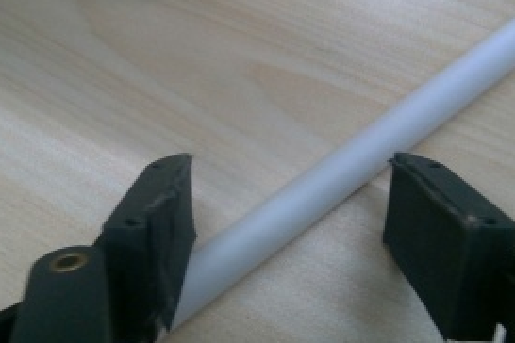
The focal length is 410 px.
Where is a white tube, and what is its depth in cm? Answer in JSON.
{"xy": [382, 134], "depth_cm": 11.5}
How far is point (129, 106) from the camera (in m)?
0.125
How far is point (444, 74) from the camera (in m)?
0.122
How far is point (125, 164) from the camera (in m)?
0.118
